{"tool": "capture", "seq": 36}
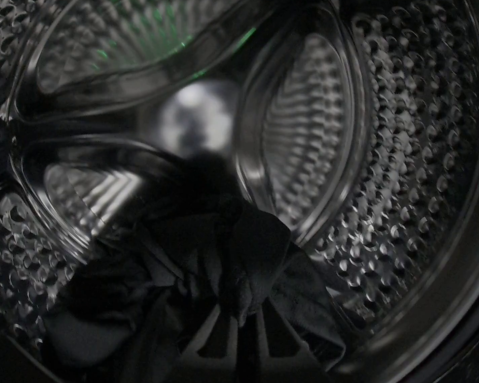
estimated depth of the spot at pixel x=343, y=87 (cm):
20.2
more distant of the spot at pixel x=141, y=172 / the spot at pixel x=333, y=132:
spot at pixel x=333, y=132
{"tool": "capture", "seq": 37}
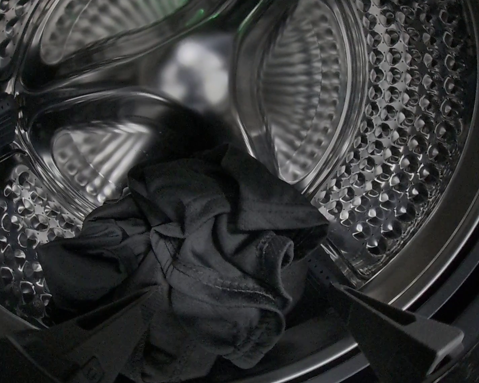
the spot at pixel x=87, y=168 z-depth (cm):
18.0
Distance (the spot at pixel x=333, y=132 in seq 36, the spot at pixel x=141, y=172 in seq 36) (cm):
26.3
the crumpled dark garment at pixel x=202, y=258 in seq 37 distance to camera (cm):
9.3
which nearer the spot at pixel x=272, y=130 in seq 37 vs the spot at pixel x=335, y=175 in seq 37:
spot at pixel x=272, y=130 in seq 37
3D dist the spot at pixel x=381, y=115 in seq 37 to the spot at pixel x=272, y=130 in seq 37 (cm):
15.4
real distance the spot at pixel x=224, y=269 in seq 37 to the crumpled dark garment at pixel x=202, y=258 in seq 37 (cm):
1.4
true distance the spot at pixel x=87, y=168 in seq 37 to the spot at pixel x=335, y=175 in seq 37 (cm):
35.1
